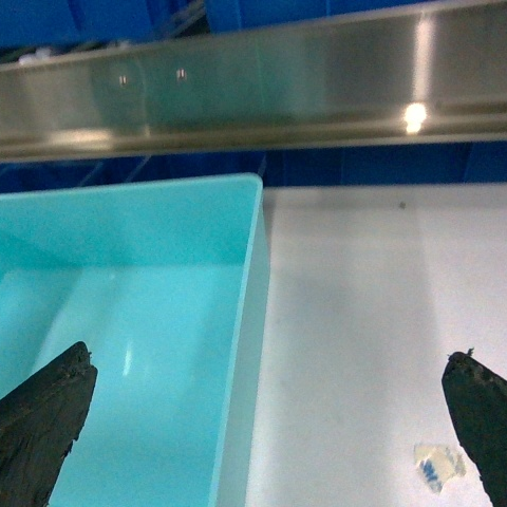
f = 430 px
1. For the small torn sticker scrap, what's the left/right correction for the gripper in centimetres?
right: 12.2
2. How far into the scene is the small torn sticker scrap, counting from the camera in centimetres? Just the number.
26.9
